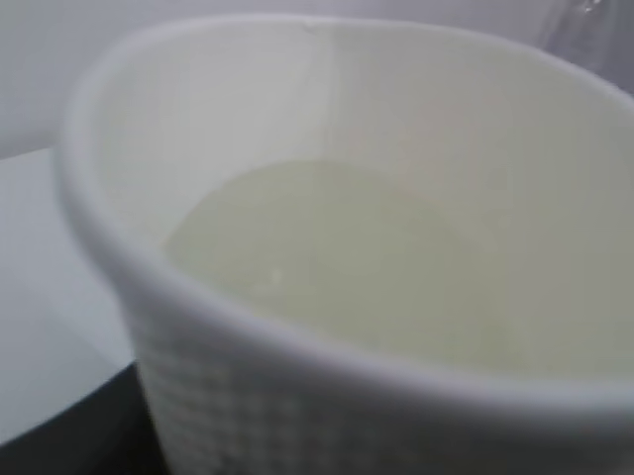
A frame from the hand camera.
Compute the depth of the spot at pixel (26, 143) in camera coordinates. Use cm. 35.1 cm
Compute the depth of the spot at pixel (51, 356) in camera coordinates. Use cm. 20.6 cm
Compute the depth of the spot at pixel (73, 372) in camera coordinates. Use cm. 20.3 cm
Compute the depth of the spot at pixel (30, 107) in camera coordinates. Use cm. 33.8 cm
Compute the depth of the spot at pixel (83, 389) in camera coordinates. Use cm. 19.8 cm
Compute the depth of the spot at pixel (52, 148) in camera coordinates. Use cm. 34.2 cm
